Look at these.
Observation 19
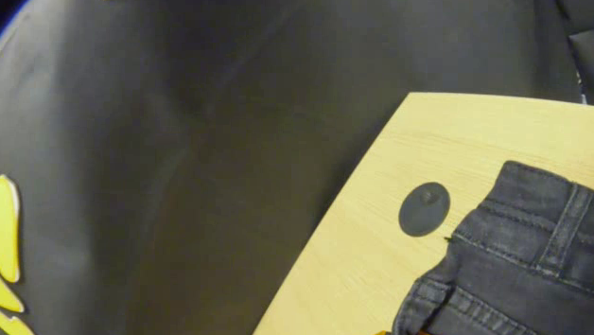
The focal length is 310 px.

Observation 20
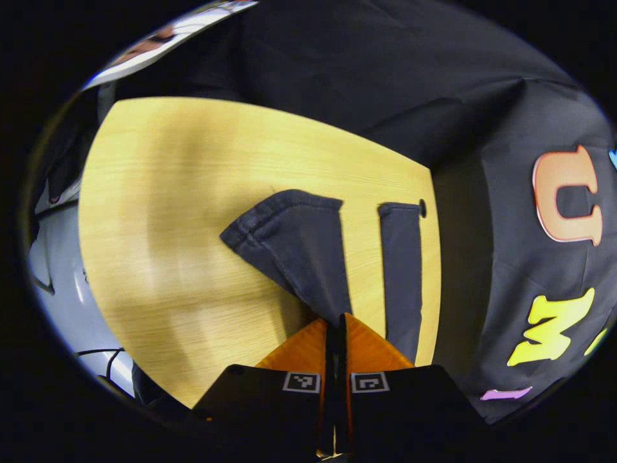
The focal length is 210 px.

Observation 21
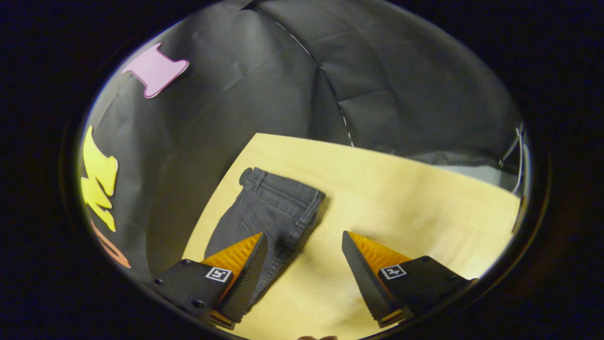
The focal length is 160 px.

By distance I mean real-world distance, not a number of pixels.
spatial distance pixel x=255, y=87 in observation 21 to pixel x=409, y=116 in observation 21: 0.67 metres
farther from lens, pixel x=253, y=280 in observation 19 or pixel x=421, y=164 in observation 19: Pixel x=253, y=280 in observation 19
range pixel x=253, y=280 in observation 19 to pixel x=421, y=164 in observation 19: 0.27 metres
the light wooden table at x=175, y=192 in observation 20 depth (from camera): 0.15 metres
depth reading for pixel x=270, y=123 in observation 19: 0.34 metres
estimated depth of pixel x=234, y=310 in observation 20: 0.18 metres
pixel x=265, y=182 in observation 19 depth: 0.35 metres
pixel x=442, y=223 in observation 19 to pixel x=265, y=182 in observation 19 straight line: 0.20 metres
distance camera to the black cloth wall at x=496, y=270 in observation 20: 0.44 metres
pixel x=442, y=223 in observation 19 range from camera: 0.23 metres
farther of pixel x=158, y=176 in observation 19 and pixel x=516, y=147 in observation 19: Pixel x=158, y=176 in observation 19
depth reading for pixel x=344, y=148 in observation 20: 0.30 metres
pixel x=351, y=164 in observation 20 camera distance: 0.31 metres
